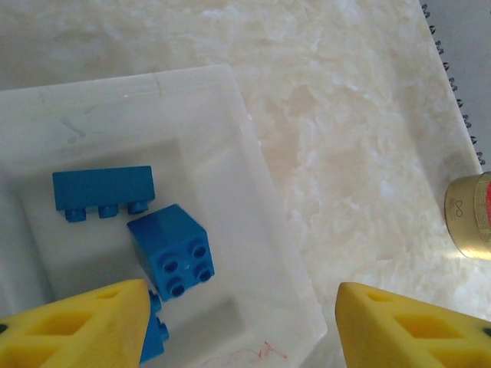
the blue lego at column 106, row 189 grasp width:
26 mm
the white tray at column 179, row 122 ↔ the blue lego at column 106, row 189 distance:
52 mm
